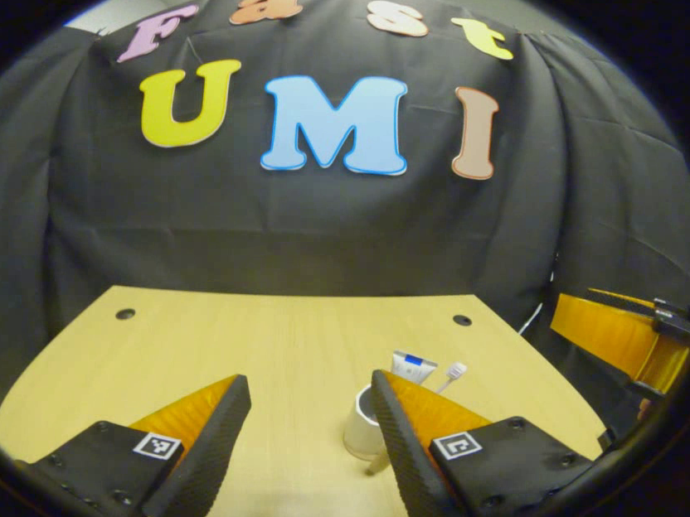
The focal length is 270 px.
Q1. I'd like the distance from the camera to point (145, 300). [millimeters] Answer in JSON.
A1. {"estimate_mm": 605}

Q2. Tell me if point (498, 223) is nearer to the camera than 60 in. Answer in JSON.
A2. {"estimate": true}

